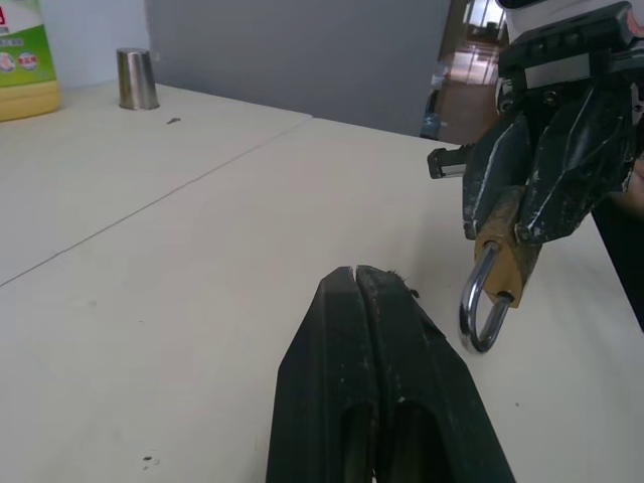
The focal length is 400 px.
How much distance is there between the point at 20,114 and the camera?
18.25 inches

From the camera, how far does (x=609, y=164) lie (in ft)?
0.38

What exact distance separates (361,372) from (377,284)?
25mm

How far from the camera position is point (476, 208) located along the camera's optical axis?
105 mm

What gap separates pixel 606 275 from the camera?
30.2cm

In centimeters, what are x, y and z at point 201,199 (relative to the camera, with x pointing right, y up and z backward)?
(-10.5, 3.9, -34.6)

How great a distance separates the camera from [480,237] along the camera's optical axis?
11.0 centimetres

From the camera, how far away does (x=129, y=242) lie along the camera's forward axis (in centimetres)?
28.6

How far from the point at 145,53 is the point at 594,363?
22.83 inches

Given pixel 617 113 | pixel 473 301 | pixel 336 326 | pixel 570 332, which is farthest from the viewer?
pixel 570 332

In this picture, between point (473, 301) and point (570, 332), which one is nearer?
point (473, 301)

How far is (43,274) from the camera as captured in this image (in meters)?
0.25

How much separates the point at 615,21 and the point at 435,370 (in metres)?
0.15

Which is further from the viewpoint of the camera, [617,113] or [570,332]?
[570,332]

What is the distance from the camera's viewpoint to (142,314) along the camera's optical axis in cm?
22.7

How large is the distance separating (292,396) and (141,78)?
0.57 metres

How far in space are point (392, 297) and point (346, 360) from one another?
18 millimetres

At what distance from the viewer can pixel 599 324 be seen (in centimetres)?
25.3

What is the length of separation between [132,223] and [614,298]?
1.184ft

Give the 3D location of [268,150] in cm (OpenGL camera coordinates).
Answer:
(-6.3, 10.9, -46.4)

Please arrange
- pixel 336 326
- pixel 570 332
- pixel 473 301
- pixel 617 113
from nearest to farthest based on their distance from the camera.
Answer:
pixel 336 326, pixel 473 301, pixel 617 113, pixel 570 332

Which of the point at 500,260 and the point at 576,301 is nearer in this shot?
the point at 500,260

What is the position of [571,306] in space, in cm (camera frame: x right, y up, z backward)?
(16.9, -4.3, -26.6)
